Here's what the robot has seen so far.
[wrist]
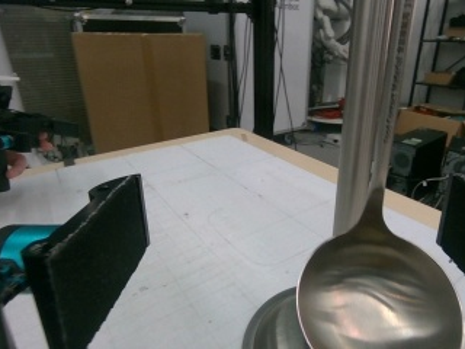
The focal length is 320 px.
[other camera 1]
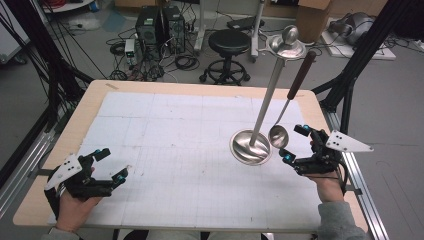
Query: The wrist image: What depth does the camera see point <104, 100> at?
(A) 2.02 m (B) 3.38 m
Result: (A) 2.02 m
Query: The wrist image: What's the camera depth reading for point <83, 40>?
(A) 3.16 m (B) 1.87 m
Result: (B) 1.87 m
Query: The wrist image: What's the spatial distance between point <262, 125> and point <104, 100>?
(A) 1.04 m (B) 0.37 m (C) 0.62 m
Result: (A) 1.04 m
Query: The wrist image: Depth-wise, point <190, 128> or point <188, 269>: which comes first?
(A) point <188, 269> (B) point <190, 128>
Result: (A) point <188, 269>
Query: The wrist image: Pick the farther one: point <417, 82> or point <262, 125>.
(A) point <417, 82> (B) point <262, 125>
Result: (A) point <417, 82>
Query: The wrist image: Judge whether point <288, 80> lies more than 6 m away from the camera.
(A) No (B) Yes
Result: (A) No
